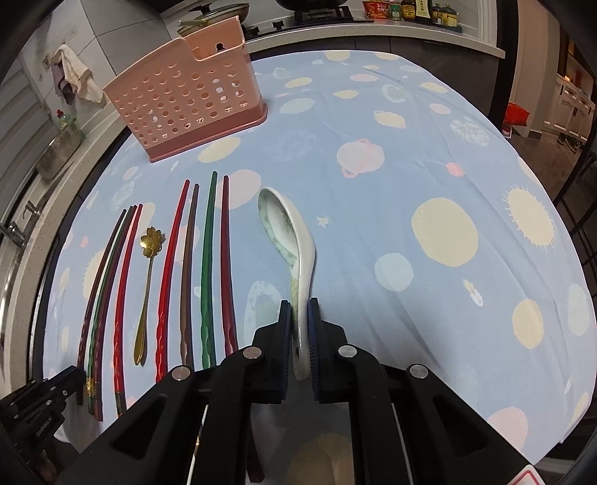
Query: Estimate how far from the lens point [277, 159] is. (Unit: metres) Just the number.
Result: 0.201
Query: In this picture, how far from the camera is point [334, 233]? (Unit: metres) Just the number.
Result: 0.150
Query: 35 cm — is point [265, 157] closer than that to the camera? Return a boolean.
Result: True
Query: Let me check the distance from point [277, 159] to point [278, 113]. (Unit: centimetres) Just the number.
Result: 10.2
